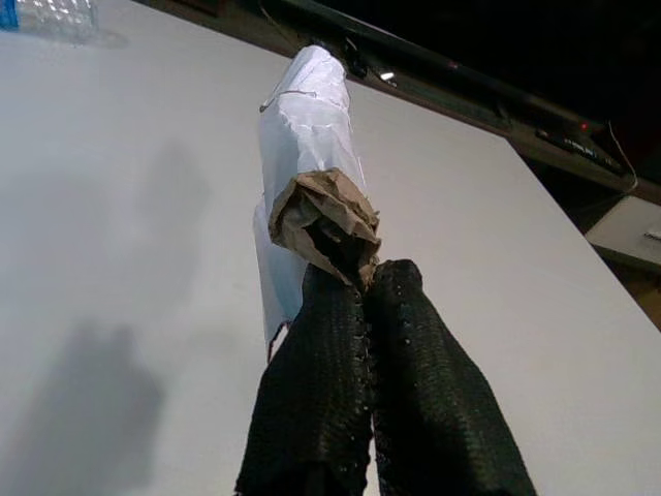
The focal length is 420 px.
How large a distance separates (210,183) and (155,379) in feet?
0.508

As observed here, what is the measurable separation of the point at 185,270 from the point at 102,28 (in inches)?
12.70

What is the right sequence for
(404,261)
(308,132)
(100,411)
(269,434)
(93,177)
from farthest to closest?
(93,177) → (100,411) → (308,132) → (404,261) → (269,434)

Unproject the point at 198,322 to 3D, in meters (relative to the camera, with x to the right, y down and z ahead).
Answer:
(-0.068, 0.040, 0.216)

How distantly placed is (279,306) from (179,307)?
0.134 m

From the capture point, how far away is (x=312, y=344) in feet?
0.214

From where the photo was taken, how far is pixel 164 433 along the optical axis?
172 millimetres

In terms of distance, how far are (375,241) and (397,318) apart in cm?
1.7

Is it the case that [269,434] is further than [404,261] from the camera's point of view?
No

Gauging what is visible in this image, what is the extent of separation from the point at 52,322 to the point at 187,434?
0.081m

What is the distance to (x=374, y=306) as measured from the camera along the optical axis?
3.10 inches

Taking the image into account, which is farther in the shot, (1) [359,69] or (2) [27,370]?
(1) [359,69]

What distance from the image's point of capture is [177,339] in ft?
0.671

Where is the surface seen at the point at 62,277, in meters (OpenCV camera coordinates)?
(-0.133, 0.016, 0.207)

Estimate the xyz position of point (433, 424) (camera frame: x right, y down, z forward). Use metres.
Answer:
(0.014, 0.025, 0.059)

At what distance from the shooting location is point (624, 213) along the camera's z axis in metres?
1.108

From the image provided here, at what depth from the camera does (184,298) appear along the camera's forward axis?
0.223m

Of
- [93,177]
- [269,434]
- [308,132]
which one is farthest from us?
[93,177]

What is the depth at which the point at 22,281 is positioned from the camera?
0.198 metres

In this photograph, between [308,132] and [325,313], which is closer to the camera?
[325,313]

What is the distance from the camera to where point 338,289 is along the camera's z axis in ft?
0.253

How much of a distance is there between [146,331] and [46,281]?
54mm

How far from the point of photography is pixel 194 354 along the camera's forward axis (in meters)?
0.202
